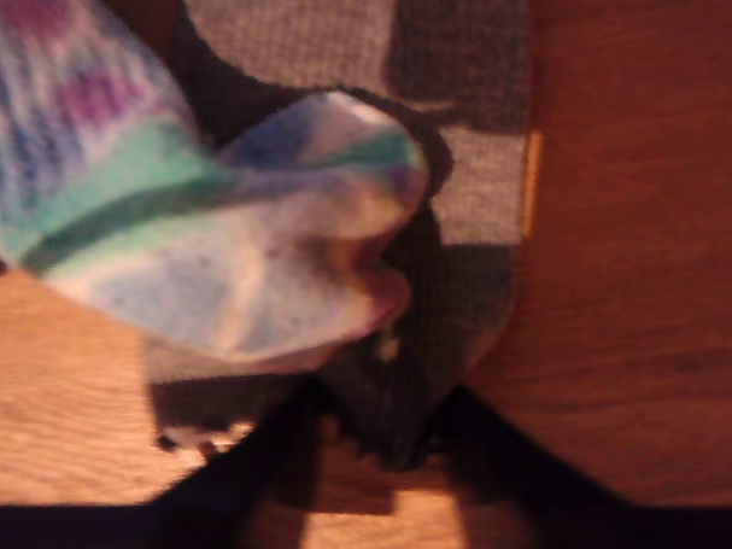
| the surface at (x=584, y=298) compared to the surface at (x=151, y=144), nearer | surface at (x=151, y=144) |
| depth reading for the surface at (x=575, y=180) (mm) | 127 |
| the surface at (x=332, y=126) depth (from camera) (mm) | 112 |
